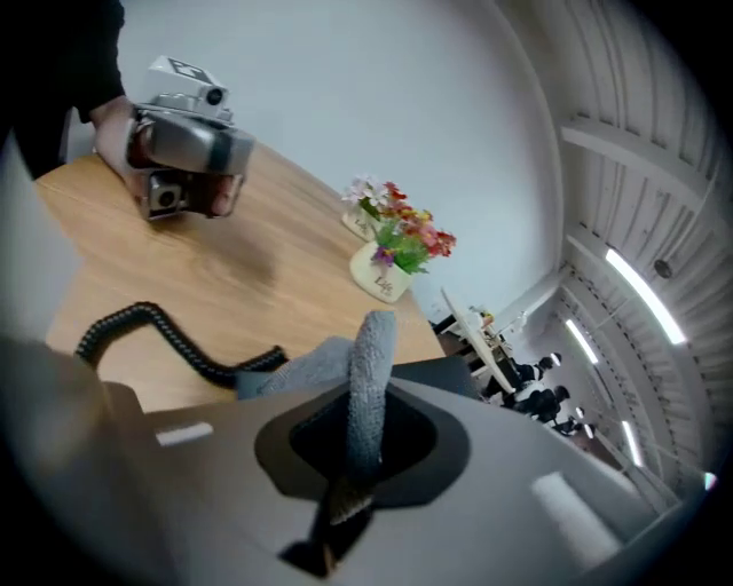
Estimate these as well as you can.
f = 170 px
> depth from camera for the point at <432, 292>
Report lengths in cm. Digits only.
215.5
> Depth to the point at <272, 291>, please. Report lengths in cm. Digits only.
18.3
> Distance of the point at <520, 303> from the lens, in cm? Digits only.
273.7
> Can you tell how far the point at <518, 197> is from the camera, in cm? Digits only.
134.4
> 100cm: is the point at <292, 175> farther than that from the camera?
No
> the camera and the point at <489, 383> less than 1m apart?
No
